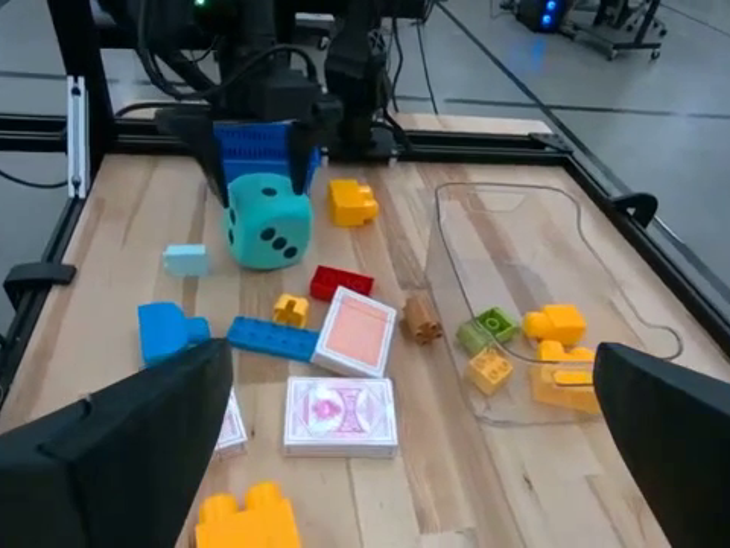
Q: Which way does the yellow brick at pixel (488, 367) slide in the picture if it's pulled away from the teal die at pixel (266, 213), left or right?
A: right
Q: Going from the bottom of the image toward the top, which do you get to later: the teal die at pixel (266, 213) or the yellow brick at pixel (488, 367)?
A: the teal die
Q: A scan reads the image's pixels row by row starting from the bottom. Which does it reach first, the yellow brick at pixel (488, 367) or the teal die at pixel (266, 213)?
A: the yellow brick
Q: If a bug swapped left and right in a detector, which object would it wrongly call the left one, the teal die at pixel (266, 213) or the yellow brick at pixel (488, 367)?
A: the yellow brick
